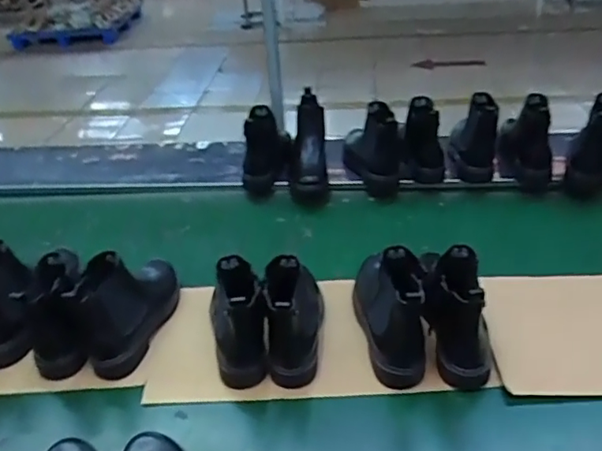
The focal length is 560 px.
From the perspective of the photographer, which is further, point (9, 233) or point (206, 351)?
point (9, 233)

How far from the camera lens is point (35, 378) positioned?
0.854m

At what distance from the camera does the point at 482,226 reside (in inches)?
46.06

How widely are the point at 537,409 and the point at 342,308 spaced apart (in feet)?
1.157

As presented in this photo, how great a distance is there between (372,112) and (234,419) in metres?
0.722

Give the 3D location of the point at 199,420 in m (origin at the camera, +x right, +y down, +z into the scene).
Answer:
(-0.142, 0.273, 0.778)

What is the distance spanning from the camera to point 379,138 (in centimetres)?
120.2

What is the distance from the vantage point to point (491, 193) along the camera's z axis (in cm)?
122.0

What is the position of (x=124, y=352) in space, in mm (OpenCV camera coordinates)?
(-270, 193, 852)

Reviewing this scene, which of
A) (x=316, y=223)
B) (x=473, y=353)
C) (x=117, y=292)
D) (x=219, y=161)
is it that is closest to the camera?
(x=473, y=353)

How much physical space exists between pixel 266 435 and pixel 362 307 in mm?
241

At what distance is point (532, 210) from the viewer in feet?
3.873

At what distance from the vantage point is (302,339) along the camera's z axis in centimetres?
81.5

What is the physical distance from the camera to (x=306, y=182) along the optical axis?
1.187 metres

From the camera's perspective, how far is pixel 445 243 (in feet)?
3.823

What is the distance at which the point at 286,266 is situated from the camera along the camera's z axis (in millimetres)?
811

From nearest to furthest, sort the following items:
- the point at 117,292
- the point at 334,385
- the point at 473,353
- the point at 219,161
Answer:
the point at 473,353 → the point at 117,292 → the point at 334,385 → the point at 219,161

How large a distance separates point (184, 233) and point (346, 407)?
0.605 metres

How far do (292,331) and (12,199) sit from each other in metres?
0.914

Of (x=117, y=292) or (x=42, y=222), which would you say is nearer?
(x=117, y=292)

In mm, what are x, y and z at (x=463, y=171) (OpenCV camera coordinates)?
(354, -118, 1212)

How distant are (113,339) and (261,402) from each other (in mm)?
244

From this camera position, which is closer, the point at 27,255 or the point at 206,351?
the point at 206,351
